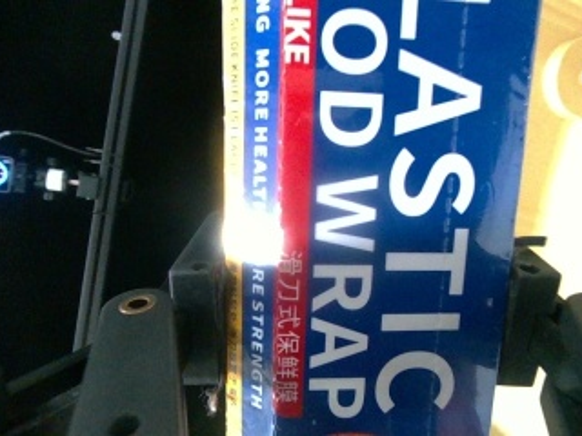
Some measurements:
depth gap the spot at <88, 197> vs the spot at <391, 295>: 28.8 inches.
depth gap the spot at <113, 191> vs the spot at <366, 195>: 29.5 inches.
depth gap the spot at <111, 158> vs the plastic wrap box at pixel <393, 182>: 29.4 inches.
